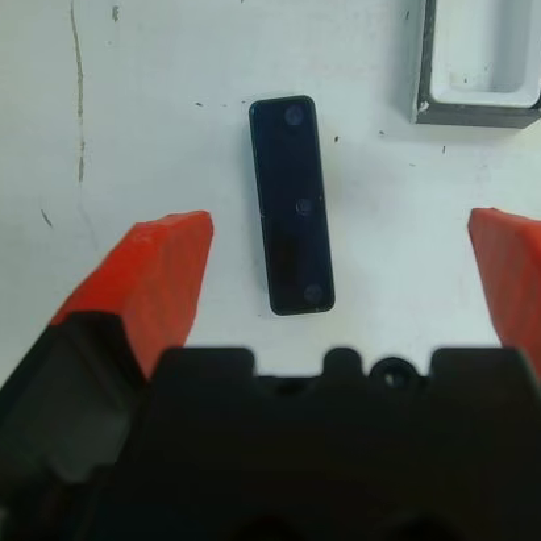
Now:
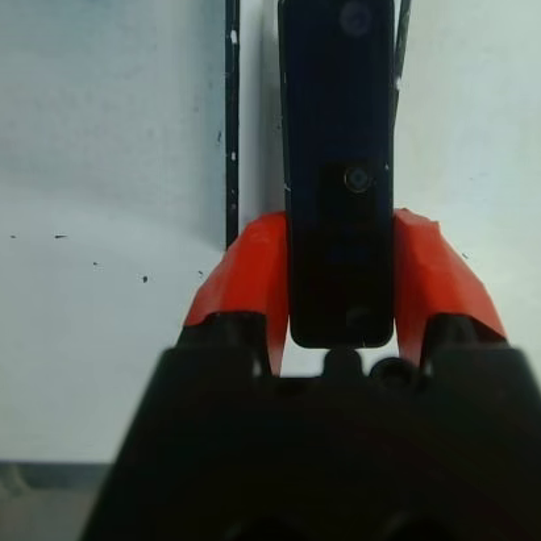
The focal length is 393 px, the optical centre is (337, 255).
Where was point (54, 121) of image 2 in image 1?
[290, 9]
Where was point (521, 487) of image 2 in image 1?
on the gripper
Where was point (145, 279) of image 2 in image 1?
[335, 139]
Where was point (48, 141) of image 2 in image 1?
[283, 24]
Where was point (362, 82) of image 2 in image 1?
moved
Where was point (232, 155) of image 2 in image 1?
out of view
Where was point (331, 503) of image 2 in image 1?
on the gripper
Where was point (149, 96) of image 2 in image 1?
out of view
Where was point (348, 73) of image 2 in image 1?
moved
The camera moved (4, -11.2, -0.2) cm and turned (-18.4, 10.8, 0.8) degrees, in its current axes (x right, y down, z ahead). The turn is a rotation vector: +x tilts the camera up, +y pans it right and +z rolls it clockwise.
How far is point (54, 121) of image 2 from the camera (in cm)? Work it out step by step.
Same point in image 1: (290, 9)
Lens distortion: small
Corrected for the turn = (290, 9) rotated by (18.4, -10.8, -0.8) degrees = (175, -242)
Disparity in y = -242 − 121 = -363 px
Pixels from centre = -242 − 255 = -497 px
Depth = (focal length × move down − pixels from centre × move ahead) / disparity = (393 × (-11.2) − (-497) × (-0.2)) / (-363) = (-4401.6 − 99.4) / (-363) = -4501 / (-363) = 12.4 cm
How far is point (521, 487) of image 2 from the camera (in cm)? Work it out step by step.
Same point in image 1: it moves with the camera, so can't triangulate
Depth by eye ≈ 4.4 cm
